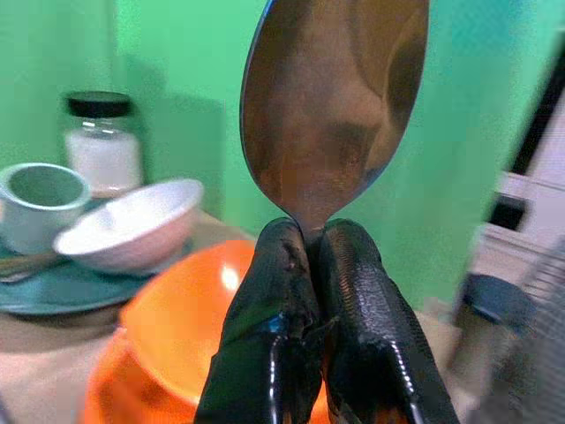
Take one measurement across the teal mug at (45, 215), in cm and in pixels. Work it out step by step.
Physical span ~ 9.3 cm
Edge pixels: (45, 163), (45, 252)
Span in the image = 252 - 163 = 89 px
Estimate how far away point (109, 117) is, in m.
0.48
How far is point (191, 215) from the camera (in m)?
0.32
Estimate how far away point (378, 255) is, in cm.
8.7
